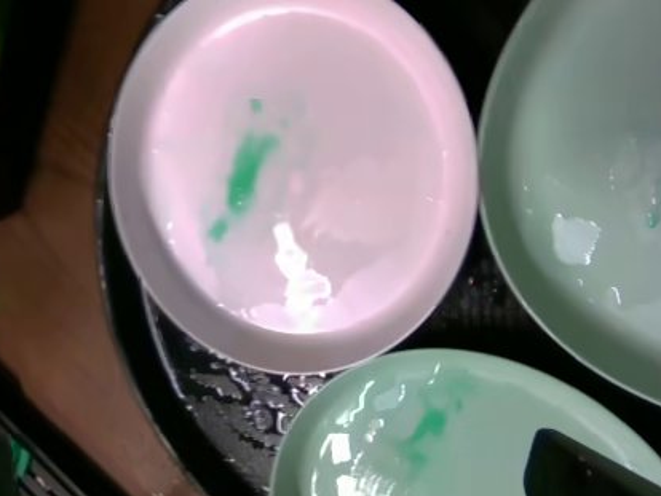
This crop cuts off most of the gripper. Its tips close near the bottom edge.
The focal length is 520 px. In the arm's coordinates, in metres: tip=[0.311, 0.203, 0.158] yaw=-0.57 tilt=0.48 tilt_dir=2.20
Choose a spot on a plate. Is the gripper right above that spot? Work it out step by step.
Plate: at (292, 161)
Spot straight below the gripper: (416, 284)
Gap right in the image: about -0.064 m
Gap up in the image: about 0.052 m
Image right, in the arm's axes = (cos(yaw), sin(yaw)) = (cos(-0.57), sin(-0.57)) = (0.842, -0.540)
Image up, in the arm's axes = (-sin(yaw), cos(yaw)) = (0.540, 0.842)
Move = gap right * image right + gap up * image up = -0.064 * (0.842, -0.540) + 0.052 * (0.540, 0.842) = (-0.026, 0.078) m
Goal = tip + move = (0.311, 0.203) + (-0.026, 0.078) = (0.285, 0.281) m
Distance to move = sqrt((-0.026)^2 + 0.078^2) = 0.082 m
Lined up (within 0.02 m)? 0.082 >= 0.02, so no
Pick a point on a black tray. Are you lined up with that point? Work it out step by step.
Black tray: at (222, 405)
Spot straight below the gripper: (416, 284)
Gap right in the image: about -0.110 m
Gap up in the image: about -0.093 m
Image right, in the arm's axes = (cos(yaw), sin(yaw)) = (cos(-0.57), sin(-0.57)) = (0.842, -0.540)
Image up, in the arm's axes = (-sin(yaw), cos(yaw)) = (0.540, 0.842)
Move = gap right * image right + gap up * image up = -0.110 * (0.842, -0.540) + (-0.093) * (0.540, 0.842) = (-0.143, -0.019) m
Goal = tip + move = (0.311, 0.203) + (-0.143, -0.019) = (0.168, 0.184) m
Distance to move = sqrt((-0.143)^2 + (-0.019)^2) = 0.144 m
Lined up (within 0.02 m)? 0.144 >= 0.02, so no
